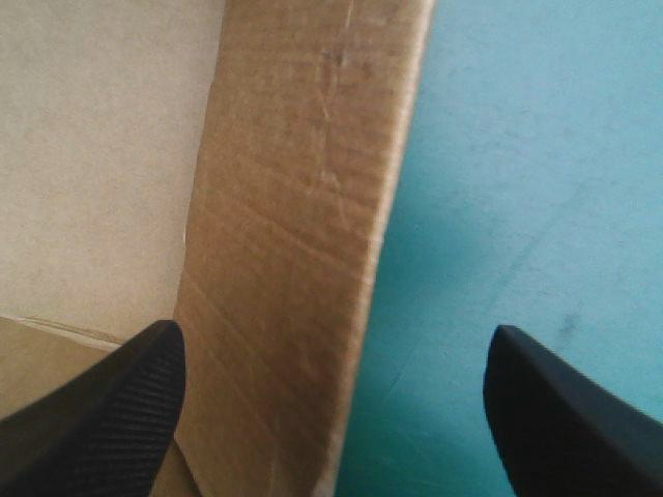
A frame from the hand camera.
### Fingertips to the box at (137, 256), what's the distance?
13.2 centimetres

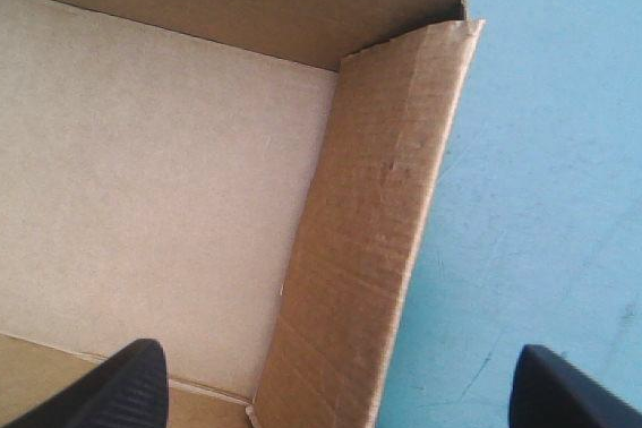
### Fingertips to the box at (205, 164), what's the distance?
19.4 centimetres

